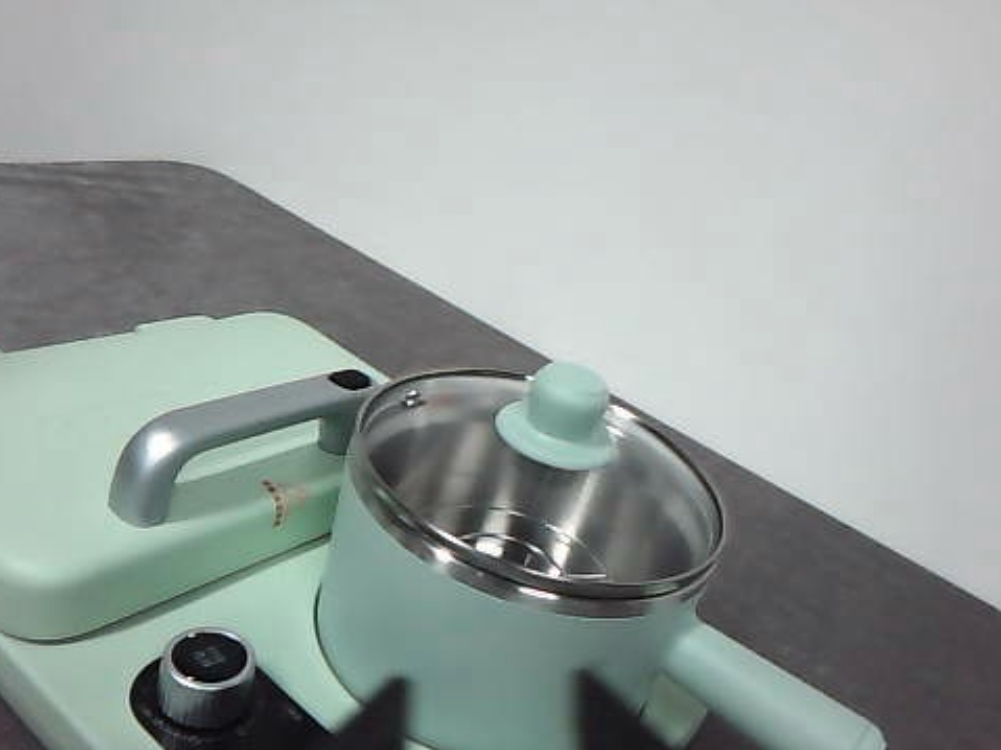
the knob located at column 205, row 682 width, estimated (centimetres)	3
